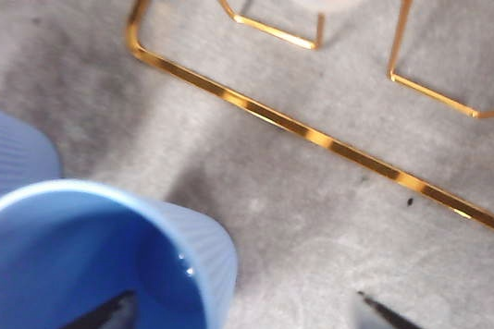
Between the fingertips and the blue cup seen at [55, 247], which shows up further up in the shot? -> the blue cup seen at [55, 247]
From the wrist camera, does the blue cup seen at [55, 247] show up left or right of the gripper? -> left
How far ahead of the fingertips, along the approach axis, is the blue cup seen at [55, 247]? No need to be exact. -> roughly 2 centimetres
